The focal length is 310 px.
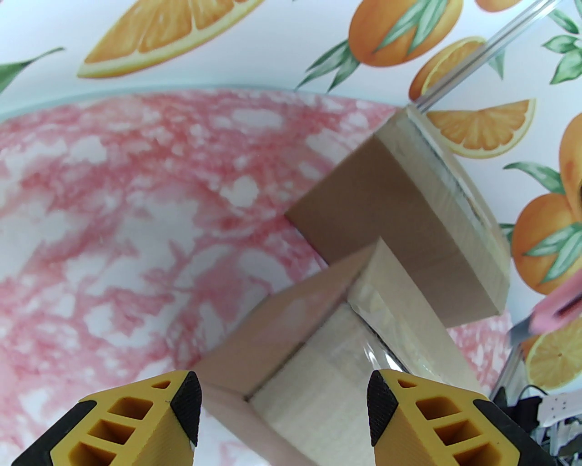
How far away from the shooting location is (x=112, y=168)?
285 mm

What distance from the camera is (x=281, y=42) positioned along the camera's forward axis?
15.43 inches

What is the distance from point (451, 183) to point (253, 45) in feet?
1.07

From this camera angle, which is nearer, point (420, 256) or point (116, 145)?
point (420, 256)

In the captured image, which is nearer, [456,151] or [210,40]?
[210,40]

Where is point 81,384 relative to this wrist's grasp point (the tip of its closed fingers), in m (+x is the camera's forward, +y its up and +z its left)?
(0.103, -0.084, 0.170)

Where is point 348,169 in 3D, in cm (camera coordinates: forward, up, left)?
(27.6, 6.0, -6.1)

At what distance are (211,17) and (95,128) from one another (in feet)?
0.64

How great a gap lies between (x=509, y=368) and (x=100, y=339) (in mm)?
842

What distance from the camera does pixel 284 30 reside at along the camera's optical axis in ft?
1.21

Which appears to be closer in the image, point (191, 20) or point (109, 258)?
point (109, 258)

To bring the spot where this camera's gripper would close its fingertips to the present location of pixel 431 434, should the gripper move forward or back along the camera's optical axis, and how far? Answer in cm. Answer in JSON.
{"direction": "back", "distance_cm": 4.0}

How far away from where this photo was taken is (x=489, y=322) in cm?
54.5

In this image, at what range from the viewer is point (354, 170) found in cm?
27.2

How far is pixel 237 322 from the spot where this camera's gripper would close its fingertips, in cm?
20.9

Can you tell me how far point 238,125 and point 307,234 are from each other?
0.17 meters

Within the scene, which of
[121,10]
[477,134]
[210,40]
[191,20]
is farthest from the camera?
[477,134]

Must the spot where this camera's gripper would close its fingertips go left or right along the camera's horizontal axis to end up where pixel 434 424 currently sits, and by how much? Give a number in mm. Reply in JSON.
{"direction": "right", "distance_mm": 42}

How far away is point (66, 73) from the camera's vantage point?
262mm

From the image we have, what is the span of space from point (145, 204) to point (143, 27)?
218 mm

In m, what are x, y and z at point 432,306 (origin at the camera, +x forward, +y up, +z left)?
(0.301, -0.079, -0.164)

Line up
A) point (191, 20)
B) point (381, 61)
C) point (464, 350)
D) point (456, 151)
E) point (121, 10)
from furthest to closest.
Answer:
point (456, 151) → point (381, 61) → point (464, 350) → point (191, 20) → point (121, 10)

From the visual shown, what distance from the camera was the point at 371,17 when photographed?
38.4 centimetres

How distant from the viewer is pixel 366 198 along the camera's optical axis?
28.1cm

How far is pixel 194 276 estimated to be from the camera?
290mm

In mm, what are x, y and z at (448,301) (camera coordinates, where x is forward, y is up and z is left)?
(282, -71, -174)

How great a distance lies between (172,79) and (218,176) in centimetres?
17.8
